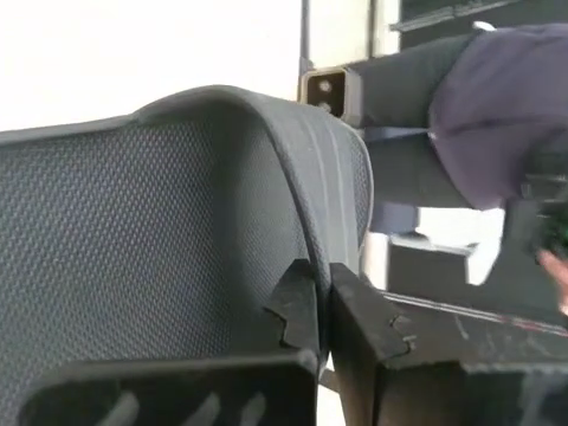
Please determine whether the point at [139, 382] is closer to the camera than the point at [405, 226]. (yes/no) yes
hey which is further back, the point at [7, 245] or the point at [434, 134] Of the point at [7, 245] and the point at [434, 134], the one with the larger depth is the point at [434, 134].
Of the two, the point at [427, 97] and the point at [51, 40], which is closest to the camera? Comparing how far the point at [427, 97] and the point at [51, 40] are from the camera, the nearer is the point at [51, 40].
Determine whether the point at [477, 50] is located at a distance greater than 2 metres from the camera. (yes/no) no
